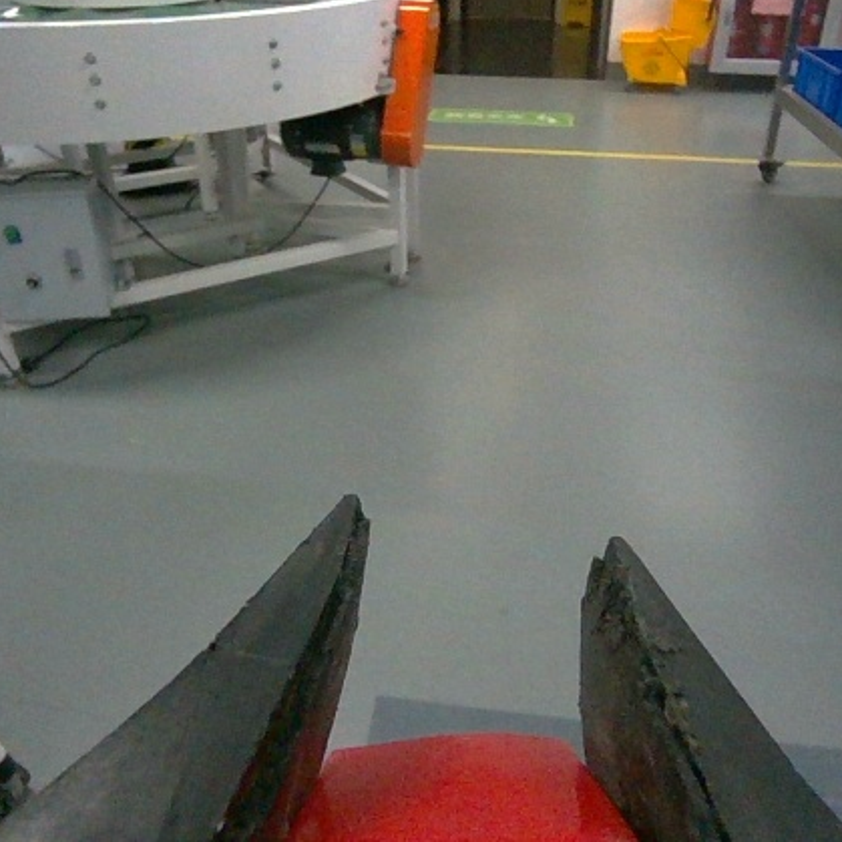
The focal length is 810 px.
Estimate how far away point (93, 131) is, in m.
1.642
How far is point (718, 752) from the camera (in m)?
0.066
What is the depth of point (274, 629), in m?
0.074
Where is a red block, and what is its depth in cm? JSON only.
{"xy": [453, 792], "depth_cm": 7.3}
